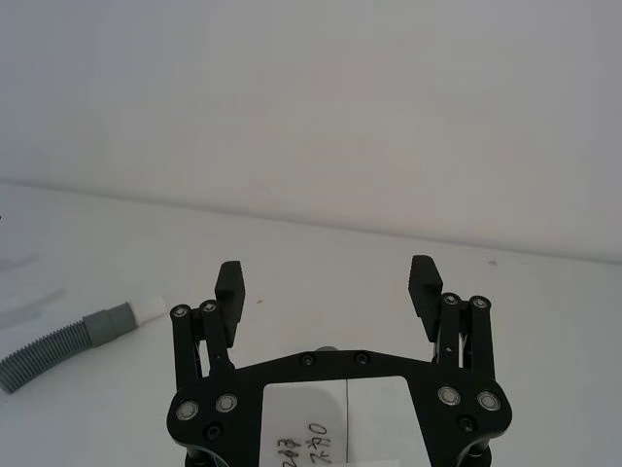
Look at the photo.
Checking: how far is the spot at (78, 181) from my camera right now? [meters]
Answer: 0.534 meters.
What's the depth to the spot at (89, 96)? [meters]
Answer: I'd say 0.462 meters.
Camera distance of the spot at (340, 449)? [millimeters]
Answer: Looks like 96 millimeters.
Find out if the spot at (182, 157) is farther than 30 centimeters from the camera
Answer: yes
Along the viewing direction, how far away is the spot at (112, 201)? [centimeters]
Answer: Its depth is about 51.1 centimeters.
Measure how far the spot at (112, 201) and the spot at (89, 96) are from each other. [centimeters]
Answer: Around 13.4 centimeters.
